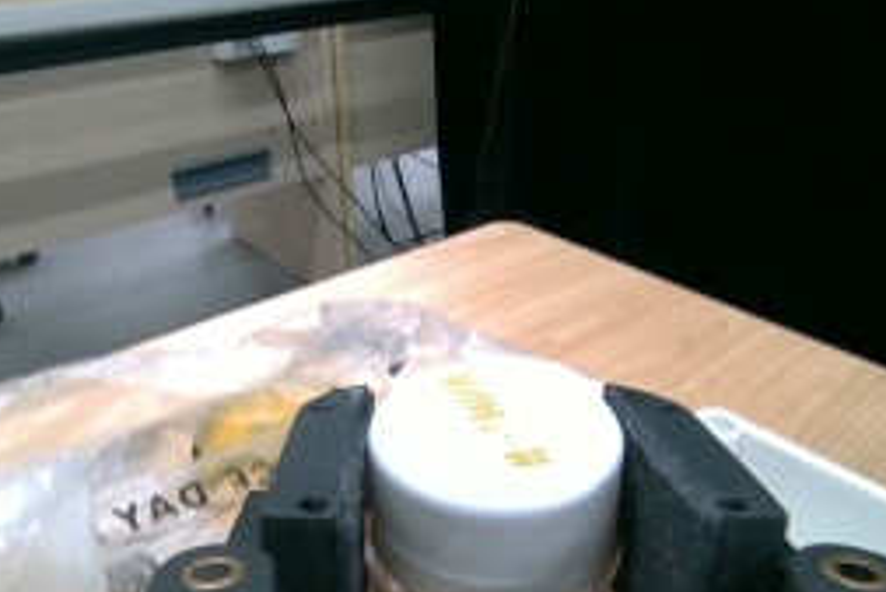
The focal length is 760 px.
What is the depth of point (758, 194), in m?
1.366
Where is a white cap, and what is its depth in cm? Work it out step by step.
Pixel: (495, 432)
Edge pixels: (372, 486), (618, 486)
Size in pixels = 618 − 372 = 246 px
Actual size ≈ 2.7 cm
Distance = focal length × actual size ÷ size in pixels = 760 × 2.7 ÷ 246 = 8.3 cm
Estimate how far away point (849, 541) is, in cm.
28.7
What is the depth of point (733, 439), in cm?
30.4
